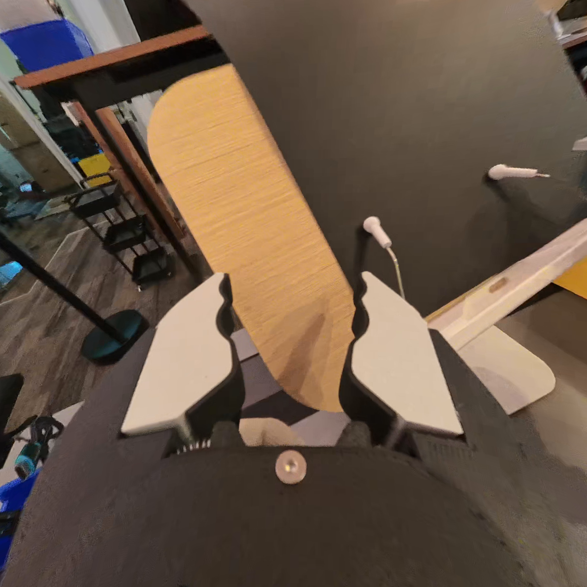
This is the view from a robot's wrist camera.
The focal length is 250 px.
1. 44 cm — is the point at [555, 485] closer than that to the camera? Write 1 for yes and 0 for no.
1
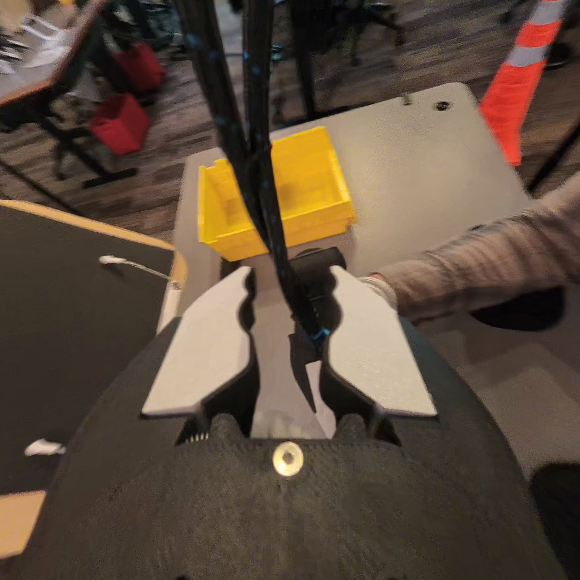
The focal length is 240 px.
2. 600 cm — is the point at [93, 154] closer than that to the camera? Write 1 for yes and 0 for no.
1
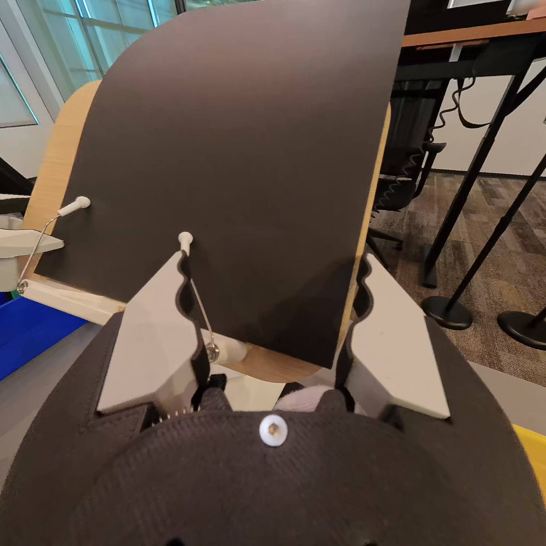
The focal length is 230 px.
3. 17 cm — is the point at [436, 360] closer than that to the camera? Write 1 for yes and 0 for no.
1
